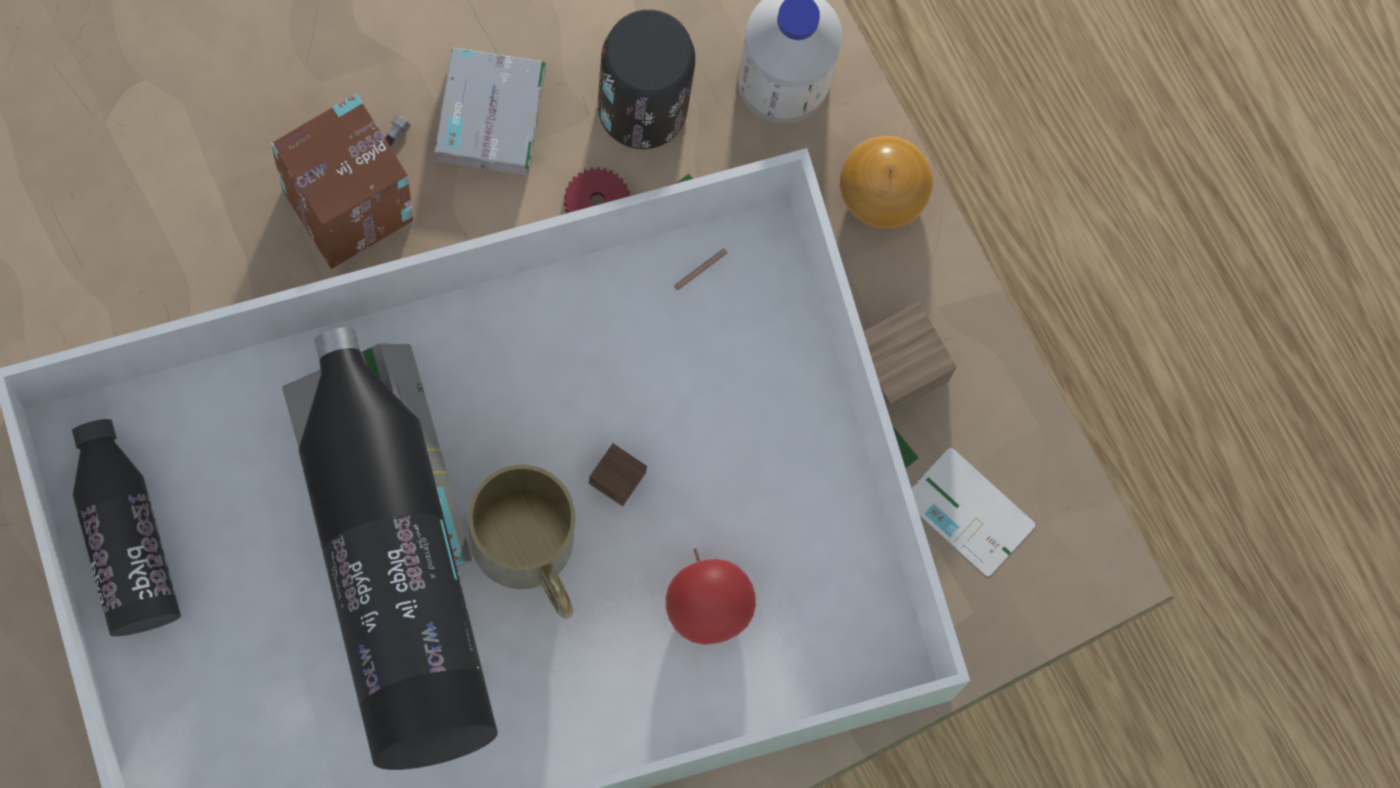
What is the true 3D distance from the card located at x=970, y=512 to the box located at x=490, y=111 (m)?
About 0.46 m.
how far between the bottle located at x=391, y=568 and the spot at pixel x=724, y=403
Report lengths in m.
About 0.33 m.
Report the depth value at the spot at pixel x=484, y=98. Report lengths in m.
About 2.87 m.
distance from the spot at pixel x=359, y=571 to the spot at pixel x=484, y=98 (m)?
About 0.41 m.
